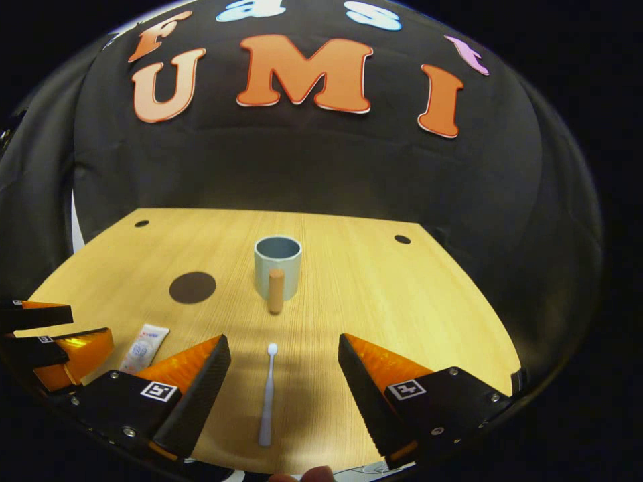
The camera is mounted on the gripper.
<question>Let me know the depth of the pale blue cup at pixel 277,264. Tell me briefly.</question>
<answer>Roughly 30.3 cm from the viewpoint.</answer>
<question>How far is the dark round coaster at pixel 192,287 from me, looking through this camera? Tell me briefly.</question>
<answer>The dark round coaster at pixel 192,287 sits about 33.2 cm away.</answer>
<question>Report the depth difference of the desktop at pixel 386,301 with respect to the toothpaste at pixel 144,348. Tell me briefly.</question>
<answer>19.3 cm.</answer>
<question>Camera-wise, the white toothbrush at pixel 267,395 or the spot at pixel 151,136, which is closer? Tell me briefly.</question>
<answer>The white toothbrush at pixel 267,395, by the look of it.</answer>
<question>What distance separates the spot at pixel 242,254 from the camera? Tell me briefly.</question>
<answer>Looks like 45.1 cm.</answer>
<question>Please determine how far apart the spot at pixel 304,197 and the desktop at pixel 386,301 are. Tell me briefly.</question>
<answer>Around 43.2 cm, point to point.</answer>
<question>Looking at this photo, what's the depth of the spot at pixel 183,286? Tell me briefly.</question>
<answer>The spot at pixel 183,286 sits about 32.9 cm away.</answer>
